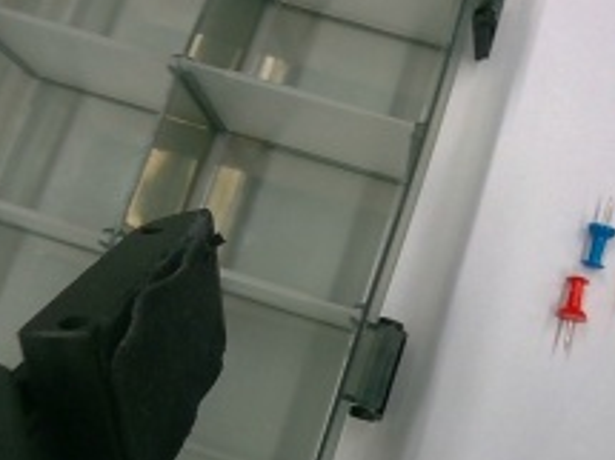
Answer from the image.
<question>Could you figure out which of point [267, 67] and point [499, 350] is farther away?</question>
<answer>point [267, 67]</answer>
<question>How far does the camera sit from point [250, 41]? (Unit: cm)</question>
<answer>21.1 cm</answer>
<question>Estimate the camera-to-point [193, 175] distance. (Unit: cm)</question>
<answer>19.8 cm</answer>
